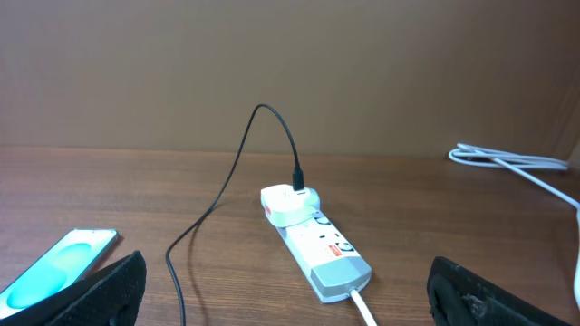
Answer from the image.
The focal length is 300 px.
Query: Is the gap between the fingertips and the power strip at pixel <335, 268> smaller than 50 centimetres?
Result: yep
Query: Say whether the phone at pixel <73, 254> is less than 20 centimetres from the pincer tips.
Result: nope
